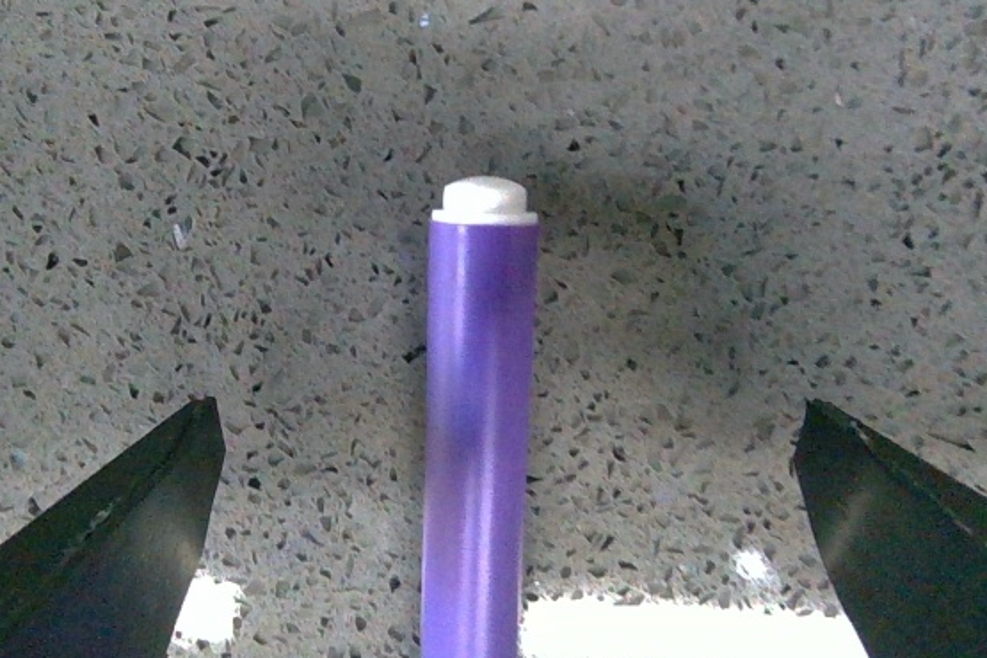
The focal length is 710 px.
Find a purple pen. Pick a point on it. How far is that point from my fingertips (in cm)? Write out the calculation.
Where the fingertips would meet: pixel (499, 428), depth ≈ 10.2 cm
Purple pen: pixel (482, 228), depth ≈ 9.8 cm
Forward = object depth − fingertip depth = 9.8 − 10.2 = -0.4 cm
Right of the fingertips ≈ -0.3 cm
Down from the fingertips ≈ -2.8 cm
Total distance = √(forward² + right² + down²) = √((-0.4)² + (-0.3)² + (-2.8)²) = 2.8 cm
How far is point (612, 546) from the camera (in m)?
0.115
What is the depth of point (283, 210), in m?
0.110
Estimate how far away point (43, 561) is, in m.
0.067
